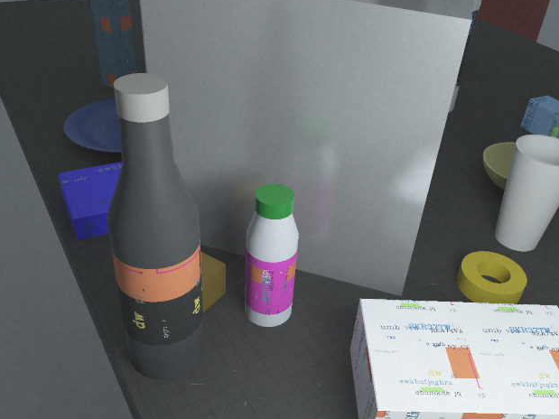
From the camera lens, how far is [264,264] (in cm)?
44.2

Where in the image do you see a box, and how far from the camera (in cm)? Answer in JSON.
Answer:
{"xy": [110, 14], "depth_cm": 78.3}

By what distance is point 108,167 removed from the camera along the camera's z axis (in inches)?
24.62

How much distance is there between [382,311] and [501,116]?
0.559 meters

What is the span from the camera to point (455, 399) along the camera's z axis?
0.359 metres

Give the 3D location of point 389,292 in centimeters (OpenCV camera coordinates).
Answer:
(10.5, 7.9, 52.5)

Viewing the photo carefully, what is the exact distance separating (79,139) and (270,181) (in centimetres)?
31.6

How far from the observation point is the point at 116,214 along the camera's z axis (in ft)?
1.170

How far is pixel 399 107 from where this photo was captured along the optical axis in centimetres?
42.1

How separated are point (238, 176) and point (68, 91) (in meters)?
0.455

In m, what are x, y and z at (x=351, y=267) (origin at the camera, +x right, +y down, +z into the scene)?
(0.068, 0.055, 0.523)

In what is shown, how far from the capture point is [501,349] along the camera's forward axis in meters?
0.395

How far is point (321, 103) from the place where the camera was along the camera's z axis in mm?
440

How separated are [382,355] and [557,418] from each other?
119 mm

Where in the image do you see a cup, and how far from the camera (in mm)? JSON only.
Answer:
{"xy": [535, 189], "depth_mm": 537}

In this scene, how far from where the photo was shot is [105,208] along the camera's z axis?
0.564 meters
